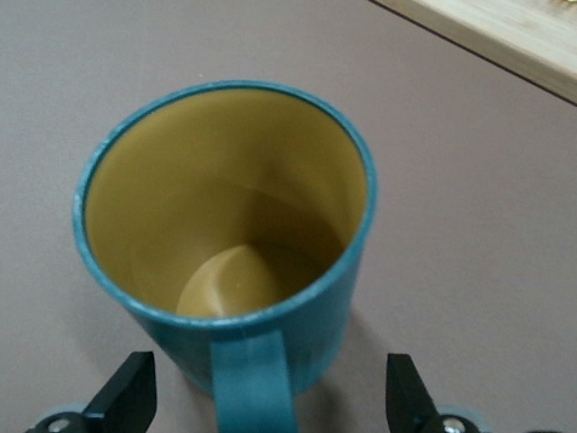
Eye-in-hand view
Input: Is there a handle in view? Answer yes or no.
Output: Yes
